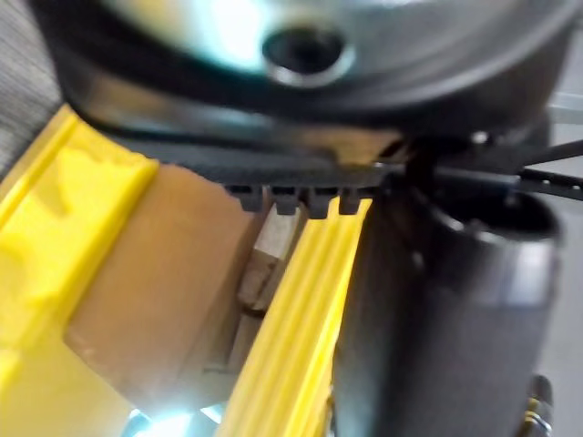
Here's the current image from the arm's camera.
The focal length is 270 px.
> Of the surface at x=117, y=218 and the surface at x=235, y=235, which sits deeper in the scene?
The surface at x=117, y=218.
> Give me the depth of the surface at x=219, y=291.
444 mm.
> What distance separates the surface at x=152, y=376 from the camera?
435 mm.
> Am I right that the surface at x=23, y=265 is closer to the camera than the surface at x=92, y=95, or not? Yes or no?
No.
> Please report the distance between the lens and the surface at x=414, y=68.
41 mm.
